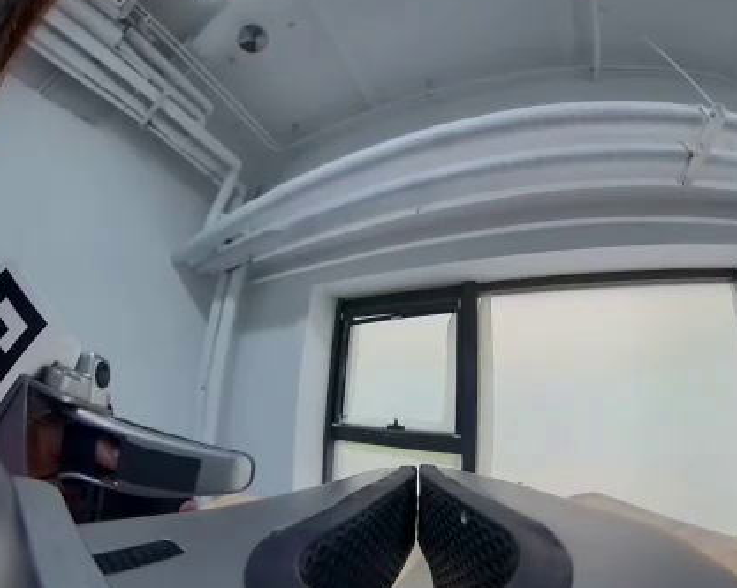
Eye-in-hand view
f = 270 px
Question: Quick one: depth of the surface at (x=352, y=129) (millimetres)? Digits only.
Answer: 2053

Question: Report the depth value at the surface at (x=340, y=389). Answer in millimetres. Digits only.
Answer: 1661

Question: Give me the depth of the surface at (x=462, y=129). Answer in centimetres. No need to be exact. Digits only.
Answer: 86

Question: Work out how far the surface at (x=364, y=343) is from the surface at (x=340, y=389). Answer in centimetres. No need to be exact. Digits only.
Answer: 34

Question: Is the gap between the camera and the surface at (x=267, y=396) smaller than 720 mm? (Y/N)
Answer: N

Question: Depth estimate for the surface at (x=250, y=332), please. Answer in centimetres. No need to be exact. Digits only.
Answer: 192

